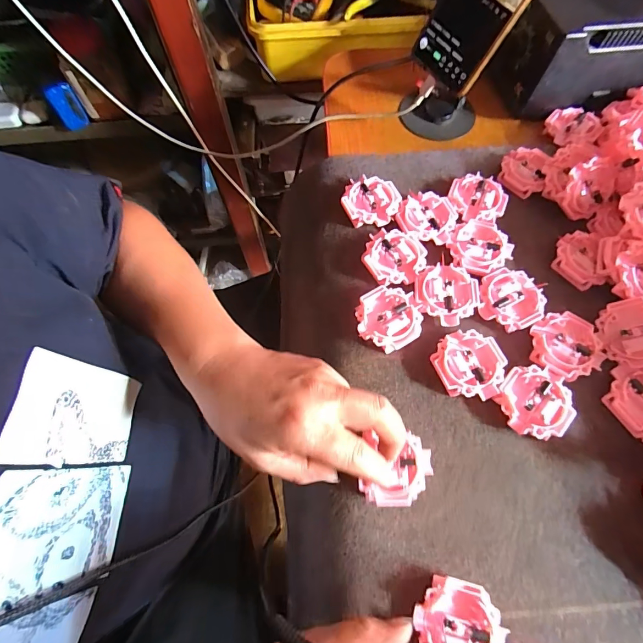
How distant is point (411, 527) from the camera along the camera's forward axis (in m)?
0.269

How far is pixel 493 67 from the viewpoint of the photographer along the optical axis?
46.8cm

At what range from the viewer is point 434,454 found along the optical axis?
11.29 inches

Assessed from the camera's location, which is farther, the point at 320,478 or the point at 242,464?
the point at 242,464

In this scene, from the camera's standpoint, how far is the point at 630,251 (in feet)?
1.012

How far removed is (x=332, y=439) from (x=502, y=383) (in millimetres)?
149

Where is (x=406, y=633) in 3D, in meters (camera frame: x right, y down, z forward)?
(0.050, 0.182, 0.224)

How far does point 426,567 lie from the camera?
25.9 centimetres

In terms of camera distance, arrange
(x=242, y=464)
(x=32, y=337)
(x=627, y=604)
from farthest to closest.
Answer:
(x=242, y=464)
(x=627, y=604)
(x=32, y=337)

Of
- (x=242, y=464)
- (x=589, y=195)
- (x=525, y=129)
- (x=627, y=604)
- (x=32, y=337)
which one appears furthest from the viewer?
(x=242, y=464)

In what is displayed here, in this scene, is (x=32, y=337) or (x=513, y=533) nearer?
(x=32, y=337)

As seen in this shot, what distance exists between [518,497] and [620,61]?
1.401ft

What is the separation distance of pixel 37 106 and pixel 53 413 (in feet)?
2.213

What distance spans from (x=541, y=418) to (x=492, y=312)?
0.089 metres

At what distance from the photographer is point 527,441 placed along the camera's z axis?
0.290 m

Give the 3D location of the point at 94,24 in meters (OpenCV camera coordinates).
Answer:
(-0.361, -0.473, 0.613)

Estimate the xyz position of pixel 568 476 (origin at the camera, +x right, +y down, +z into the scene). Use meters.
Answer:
(0.179, 0.113, 0.279)

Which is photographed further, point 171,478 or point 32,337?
point 171,478

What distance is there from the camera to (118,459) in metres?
0.305

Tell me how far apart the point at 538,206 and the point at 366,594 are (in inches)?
14.33

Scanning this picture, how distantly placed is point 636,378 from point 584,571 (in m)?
0.145

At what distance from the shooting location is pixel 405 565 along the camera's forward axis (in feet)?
0.854

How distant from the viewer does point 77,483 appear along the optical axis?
0.851 ft
